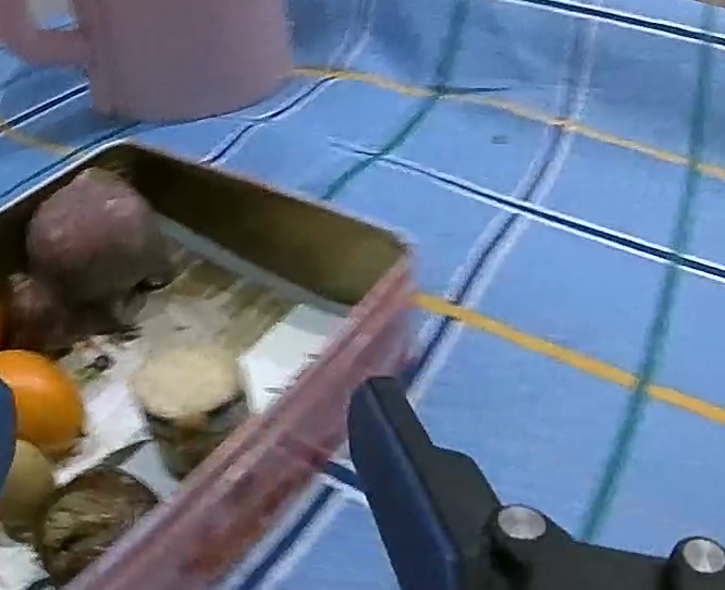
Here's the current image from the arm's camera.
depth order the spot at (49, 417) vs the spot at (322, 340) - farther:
the spot at (322, 340)
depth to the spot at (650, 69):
34 cm
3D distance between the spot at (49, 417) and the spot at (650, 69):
34 cm
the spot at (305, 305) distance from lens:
25 cm
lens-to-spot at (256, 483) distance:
17 cm
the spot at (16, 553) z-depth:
17 cm
